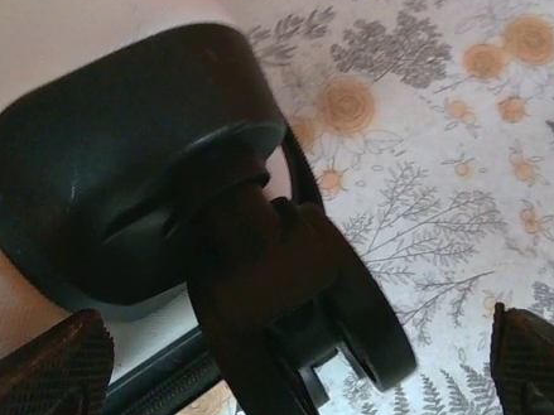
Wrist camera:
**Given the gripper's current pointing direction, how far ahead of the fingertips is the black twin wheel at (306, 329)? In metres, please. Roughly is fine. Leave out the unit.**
0.02

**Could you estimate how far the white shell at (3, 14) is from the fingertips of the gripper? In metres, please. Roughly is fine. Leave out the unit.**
0.10

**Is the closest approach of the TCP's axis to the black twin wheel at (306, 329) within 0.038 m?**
yes

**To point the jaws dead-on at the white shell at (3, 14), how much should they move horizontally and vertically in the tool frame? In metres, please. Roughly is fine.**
0.07 left; 0.05 up

